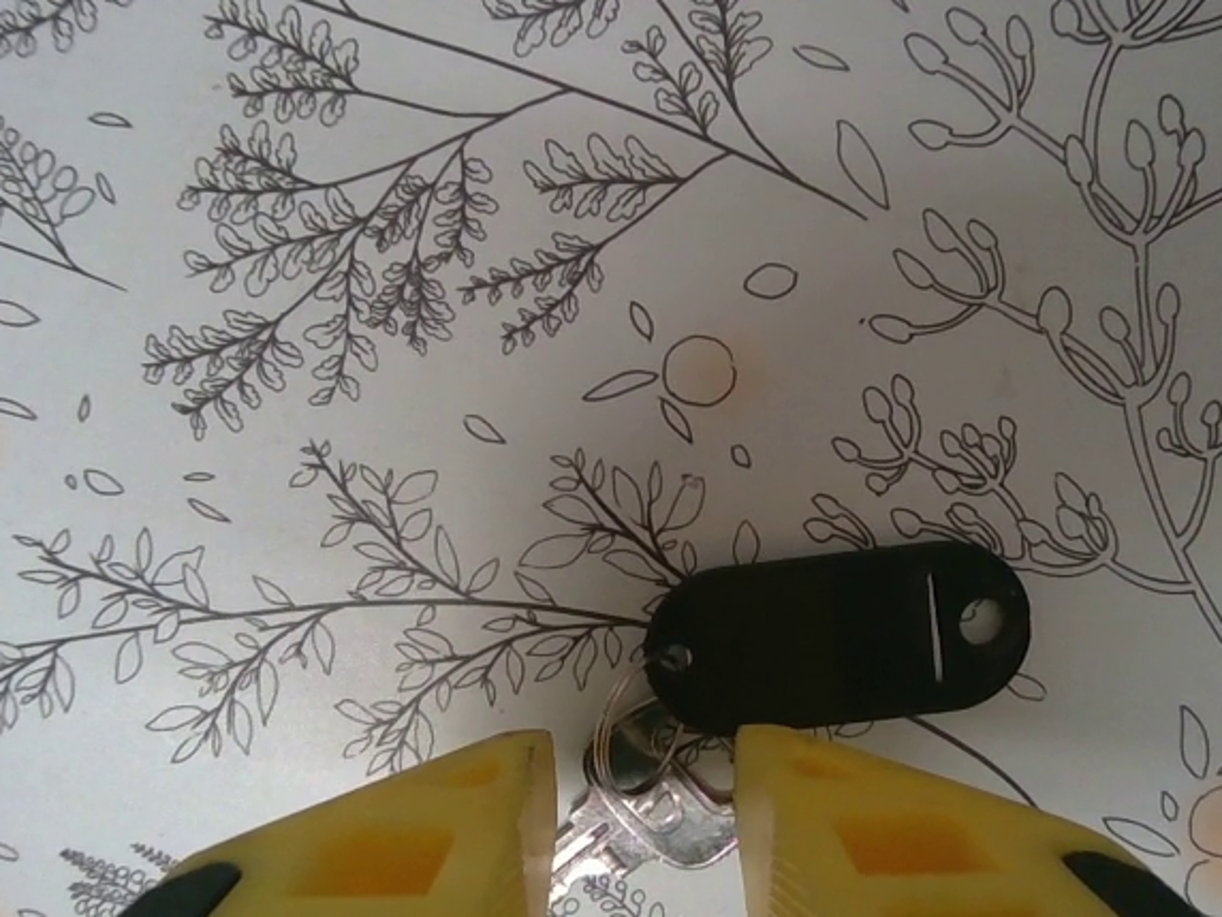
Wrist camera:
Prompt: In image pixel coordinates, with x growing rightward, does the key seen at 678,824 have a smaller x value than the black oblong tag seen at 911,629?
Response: yes

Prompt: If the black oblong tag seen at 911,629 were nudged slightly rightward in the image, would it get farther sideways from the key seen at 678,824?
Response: yes

